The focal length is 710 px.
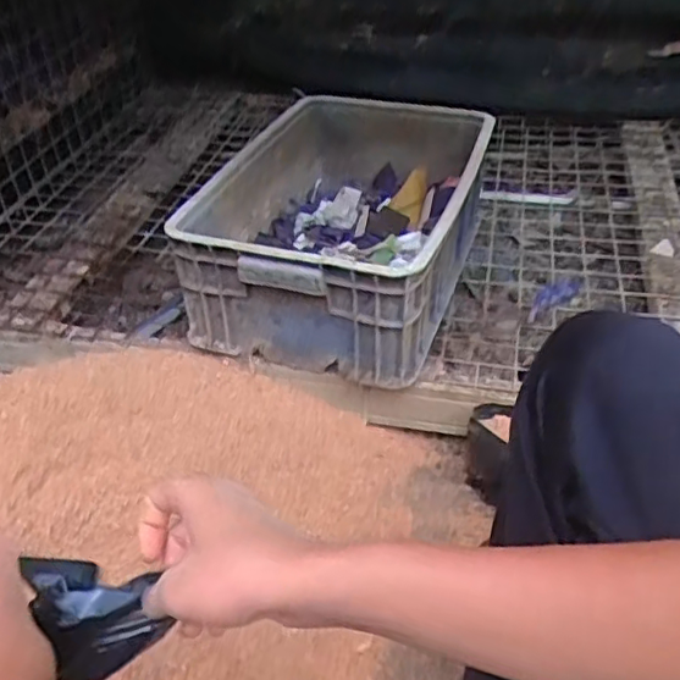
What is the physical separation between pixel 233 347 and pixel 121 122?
87.8cm

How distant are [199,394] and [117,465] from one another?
0.152 meters

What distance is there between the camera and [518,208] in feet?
4.795

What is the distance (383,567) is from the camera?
0.354 meters

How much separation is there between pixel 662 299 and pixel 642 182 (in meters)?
0.400

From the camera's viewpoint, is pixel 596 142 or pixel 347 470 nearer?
pixel 347 470

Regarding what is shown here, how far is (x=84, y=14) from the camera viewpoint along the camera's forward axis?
1509mm

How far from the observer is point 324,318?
2.890 feet

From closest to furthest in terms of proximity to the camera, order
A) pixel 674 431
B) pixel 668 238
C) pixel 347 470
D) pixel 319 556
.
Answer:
pixel 319 556 → pixel 674 431 → pixel 347 470 → pixel 668 238

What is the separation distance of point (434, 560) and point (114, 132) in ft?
4.787

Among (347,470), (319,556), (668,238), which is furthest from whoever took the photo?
(668,238)

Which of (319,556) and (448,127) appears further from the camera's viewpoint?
(448,127)

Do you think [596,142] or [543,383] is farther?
[596,142]

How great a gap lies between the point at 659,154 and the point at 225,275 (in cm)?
108.0

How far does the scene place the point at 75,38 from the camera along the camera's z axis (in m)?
1.482

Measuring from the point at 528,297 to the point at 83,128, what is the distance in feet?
3.273

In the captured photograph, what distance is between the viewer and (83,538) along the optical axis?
0.761m

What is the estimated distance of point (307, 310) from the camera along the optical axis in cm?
88.3

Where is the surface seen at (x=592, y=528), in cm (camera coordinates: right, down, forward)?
(14.4, 10.7, 40.5)

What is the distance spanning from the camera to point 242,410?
2.989ft

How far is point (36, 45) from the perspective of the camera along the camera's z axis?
135.5 centimetres

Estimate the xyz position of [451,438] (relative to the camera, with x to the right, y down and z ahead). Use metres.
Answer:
(0.153, 0.136, 0.971)

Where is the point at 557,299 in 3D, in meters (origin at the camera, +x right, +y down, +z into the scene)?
(0.328, -0.061, 1.068)
